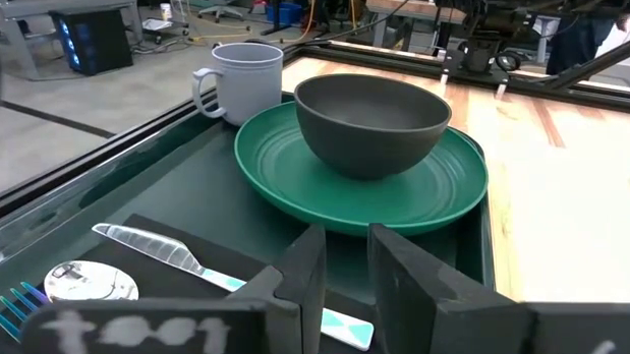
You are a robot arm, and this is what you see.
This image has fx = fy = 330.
Comparing how far the dark green tray at (145, 188) and the point at (106, 20) are from the camera, the farther is the point at (106, 20).
The depth at the spoon at (89, 282) is 21.5 cm.
From the lens, the green plate at (439, 193) is about 33.0 cm away.
distance from the grey mug at (244, 81) to the dark green tray at (145, 188) is roughly 17.0 cm
The vector from the spoon at (89, 282) to the point at (333, 129) has a length of 20.6 cm.
Relative to the point at (320, 252), the grey mug at (244, 81) is further back by 31.8 cm.
Of the point at (108, 133) and the point at (61, 264), the one with the larger depth is the point at (108, 133).
The photo places the black napkin at (228, 253) at a depth of 25.7 cm.
